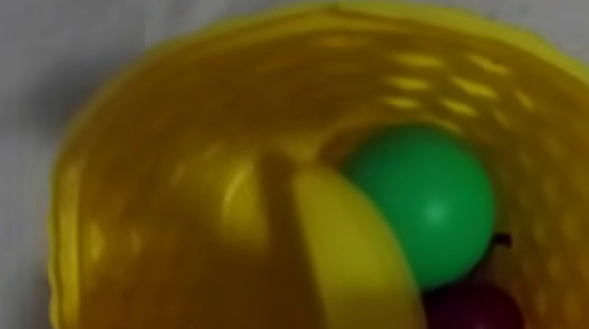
is the point at <32, 186> more distant from the lens than the point at <92, 184> -> Yes.
is the point at <118, 156> more distant from the lens than the point at <40, 295> -> No.
is the point at <103, 212> more distant from the lens than the point at <172, 20> -> No.
Say the depth of the point at <109, 246>. Answer in cm. Answer in a sentence. -> That's 21.0 centimeters.
Length of the straight line joining the point at <118, 156> and the point at <103, 212> (cm)? Tell me briefly. -> Roughly 2.1 centimeters.
In the actual world, the point at <40, 295> is how far from the point at <109, 246> (cm)? Tell me briefly. -> About 14.1 centimeters apart.
